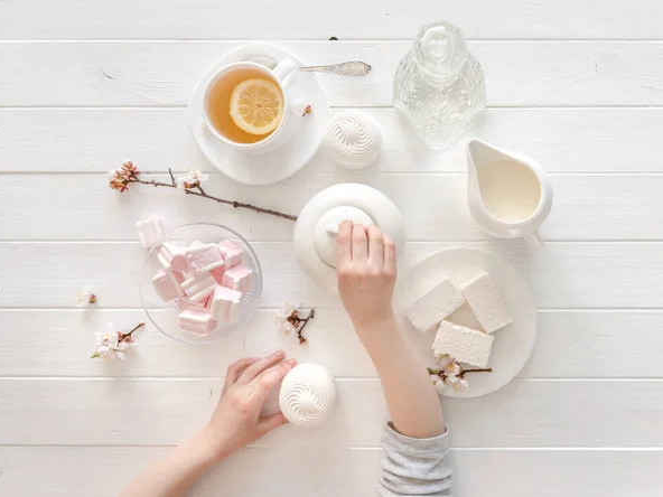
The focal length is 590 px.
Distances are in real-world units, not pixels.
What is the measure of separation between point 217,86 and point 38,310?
18.5 inches

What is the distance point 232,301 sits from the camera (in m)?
0.84

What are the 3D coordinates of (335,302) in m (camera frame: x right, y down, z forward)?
(0.01, 0.08, 0.92)

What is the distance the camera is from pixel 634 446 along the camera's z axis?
916 millimetres

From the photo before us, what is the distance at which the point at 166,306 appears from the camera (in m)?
0.90

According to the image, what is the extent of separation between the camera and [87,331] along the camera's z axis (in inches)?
37.4

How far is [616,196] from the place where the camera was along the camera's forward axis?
2.99ft

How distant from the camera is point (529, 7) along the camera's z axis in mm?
914

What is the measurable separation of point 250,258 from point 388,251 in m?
0.23

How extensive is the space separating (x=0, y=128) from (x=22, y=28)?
0.16 meters

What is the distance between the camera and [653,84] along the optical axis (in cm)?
91

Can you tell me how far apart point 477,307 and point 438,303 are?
6 cm

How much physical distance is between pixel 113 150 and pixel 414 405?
0.61 meters

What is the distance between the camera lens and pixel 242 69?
83cm

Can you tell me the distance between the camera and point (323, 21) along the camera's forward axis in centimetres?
93

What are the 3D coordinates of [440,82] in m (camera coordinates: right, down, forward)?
(0.15, -0.23, 0.80)

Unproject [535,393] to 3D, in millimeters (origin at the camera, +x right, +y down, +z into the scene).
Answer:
(315, 223, 914)

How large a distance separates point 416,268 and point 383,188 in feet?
0.44
